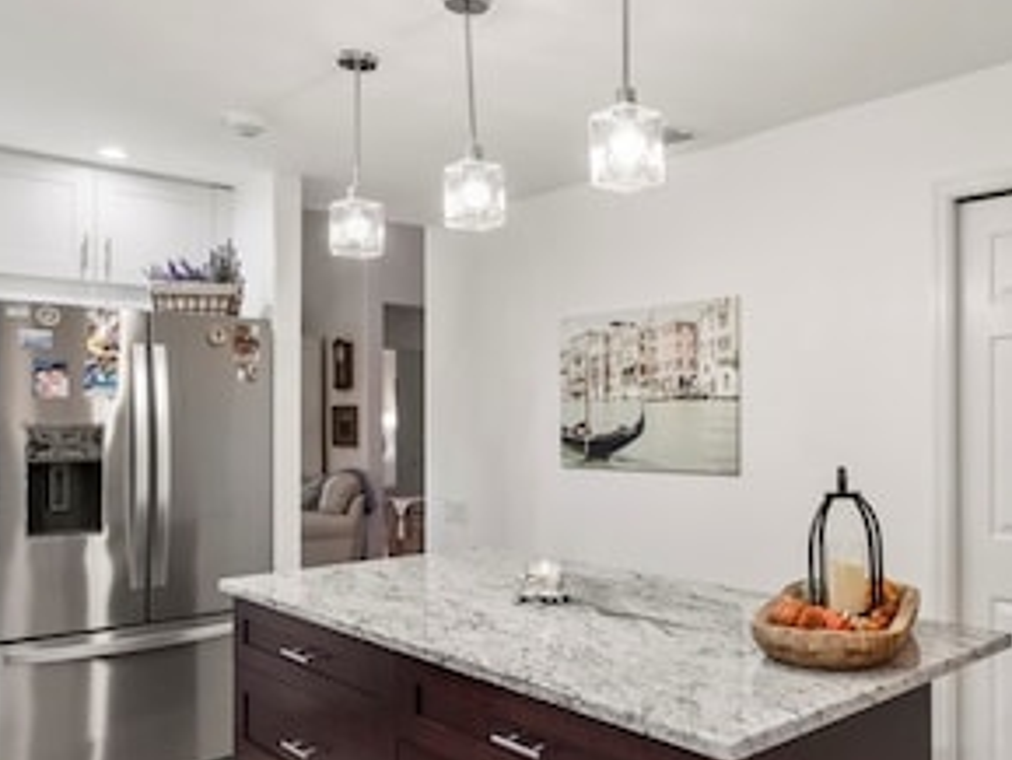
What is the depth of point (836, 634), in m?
1.706
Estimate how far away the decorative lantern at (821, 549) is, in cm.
183.1
